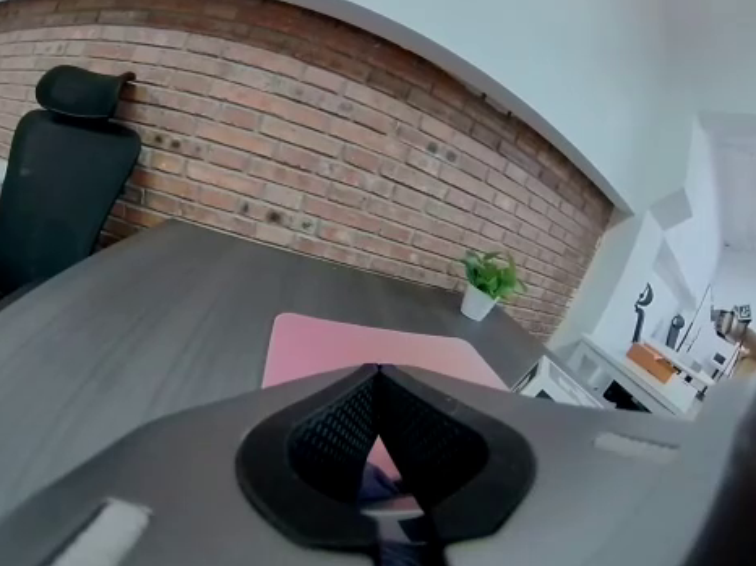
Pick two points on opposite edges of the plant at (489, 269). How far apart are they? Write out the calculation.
Real size ≈ 14.6 cm
Endpoints: (483, 253), (502, 297)
Apparent size = sqrt((502 - 483)^2 + (297 - 253)^2) = 48 px
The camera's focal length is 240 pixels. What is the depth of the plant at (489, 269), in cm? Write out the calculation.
Depth = focal length * real size / apparent size = 240 * 14.6 / 48 = 73.0 cm
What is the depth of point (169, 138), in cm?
54.4
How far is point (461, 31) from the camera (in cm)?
49.9
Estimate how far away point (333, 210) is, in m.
0.720
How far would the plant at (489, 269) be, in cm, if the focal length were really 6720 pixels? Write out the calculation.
Depth = focal length * real size / apparent size = 6720 * 14.6 / 48 = 2044.0 cm
